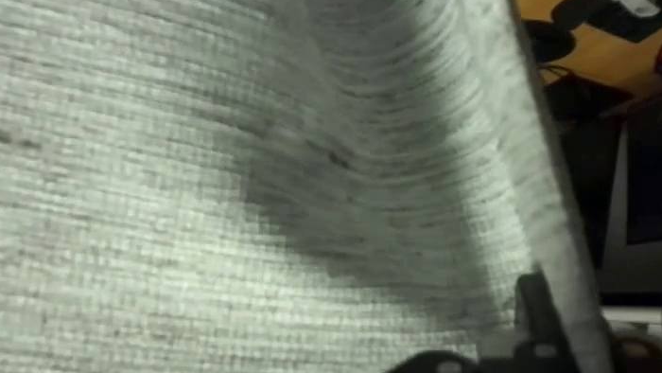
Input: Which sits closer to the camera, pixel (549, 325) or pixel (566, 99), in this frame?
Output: Pixel (549, 325).
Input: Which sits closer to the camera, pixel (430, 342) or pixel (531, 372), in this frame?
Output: Pixel (531, 372).
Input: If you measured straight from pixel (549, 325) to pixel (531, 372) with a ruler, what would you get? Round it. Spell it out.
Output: Two centimetres.
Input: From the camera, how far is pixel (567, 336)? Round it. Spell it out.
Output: Thirteen centimetres.
